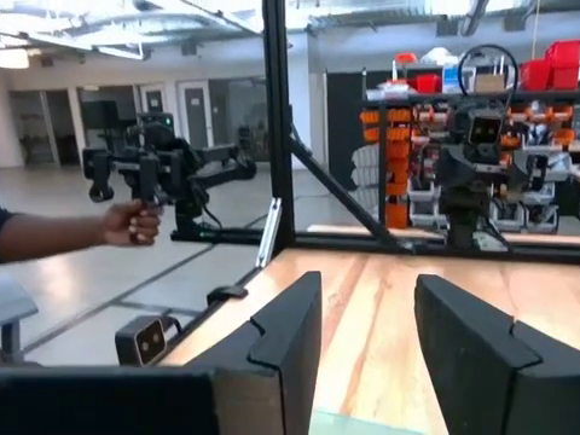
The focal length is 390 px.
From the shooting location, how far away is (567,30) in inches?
152.39

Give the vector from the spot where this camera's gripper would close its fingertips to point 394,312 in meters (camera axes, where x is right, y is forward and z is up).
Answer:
(0.126, 0.427, -0.114)

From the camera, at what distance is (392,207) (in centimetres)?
271.2

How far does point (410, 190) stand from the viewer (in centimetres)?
234.3

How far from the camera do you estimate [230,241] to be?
0.884m

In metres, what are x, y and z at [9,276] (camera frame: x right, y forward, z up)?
(-0.609, 0.910, -0.128)

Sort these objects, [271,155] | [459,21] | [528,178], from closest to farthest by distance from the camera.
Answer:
[528,178] → [271,155] → [459,21]

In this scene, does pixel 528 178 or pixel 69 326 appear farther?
pixel 69 326

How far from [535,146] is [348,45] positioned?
3547mm

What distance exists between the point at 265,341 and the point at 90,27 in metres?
6.071

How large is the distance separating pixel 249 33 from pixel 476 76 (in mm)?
3700

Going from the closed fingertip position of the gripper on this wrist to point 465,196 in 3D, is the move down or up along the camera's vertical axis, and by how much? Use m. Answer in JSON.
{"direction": "up", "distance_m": 0.057}

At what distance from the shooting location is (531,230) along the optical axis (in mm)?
2007

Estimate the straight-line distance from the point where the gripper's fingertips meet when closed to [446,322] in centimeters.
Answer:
3.1

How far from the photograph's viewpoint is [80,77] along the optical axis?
521.2 centimetres

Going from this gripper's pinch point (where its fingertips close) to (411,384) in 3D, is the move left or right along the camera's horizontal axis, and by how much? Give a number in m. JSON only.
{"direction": "right", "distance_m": 0.104}

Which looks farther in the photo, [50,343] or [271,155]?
[50,343]

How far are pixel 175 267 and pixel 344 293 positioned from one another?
264.4cm

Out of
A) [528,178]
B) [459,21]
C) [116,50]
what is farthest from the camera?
[116,50]

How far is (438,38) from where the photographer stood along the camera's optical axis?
14.889 feet

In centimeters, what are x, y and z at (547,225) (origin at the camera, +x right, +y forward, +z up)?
(141.0, 199.1, -4.2)

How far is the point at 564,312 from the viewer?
496 millimetres

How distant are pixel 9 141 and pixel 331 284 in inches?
233.93

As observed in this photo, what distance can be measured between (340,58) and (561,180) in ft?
11.982

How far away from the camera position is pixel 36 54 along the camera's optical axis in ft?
16.825

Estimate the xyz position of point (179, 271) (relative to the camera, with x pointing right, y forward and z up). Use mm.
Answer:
(-814, 3007, -401)
